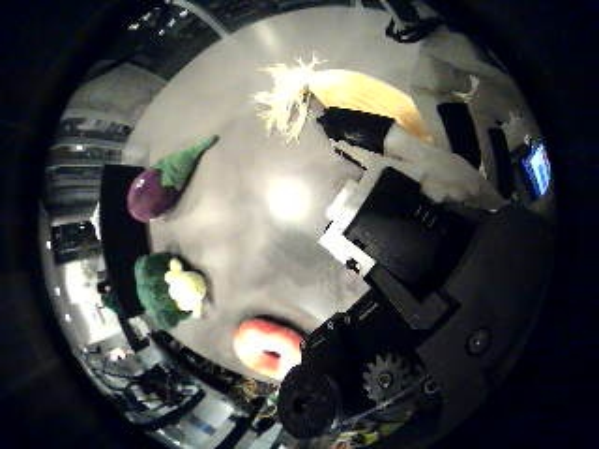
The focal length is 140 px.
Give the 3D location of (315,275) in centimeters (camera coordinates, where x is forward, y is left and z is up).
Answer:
(15.0, -2.0, -6.1)

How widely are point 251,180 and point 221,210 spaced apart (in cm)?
6.0

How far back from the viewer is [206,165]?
0.596ft

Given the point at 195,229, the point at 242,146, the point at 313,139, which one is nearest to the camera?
the point at 313,139

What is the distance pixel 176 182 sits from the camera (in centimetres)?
16.6

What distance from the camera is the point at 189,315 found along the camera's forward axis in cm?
19.3

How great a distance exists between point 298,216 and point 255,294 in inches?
4.78

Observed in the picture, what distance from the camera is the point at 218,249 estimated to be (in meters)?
0.184

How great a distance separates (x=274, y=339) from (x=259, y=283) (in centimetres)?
7.2

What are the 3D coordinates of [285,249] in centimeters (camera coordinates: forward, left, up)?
(15.7, 1.4, -3.2)

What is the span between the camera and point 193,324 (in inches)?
9.12

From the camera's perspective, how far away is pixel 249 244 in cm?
16.9

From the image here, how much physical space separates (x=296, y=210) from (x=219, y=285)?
0.166 m

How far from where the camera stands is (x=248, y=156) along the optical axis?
16.3 cm

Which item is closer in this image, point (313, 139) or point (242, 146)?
point (313, 139)

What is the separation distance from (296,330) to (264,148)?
23.8cm

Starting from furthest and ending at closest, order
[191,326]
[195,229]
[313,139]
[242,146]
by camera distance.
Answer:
[191,326] → [195,229] → [242,146] → [313,139]

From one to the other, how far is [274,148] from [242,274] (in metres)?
0.165

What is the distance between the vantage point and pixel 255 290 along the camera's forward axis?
6.78 inches

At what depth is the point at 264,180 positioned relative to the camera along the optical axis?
159 mm

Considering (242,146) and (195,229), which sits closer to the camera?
(242,146)

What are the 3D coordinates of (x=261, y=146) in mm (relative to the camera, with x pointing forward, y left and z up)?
(157, 45, 92)
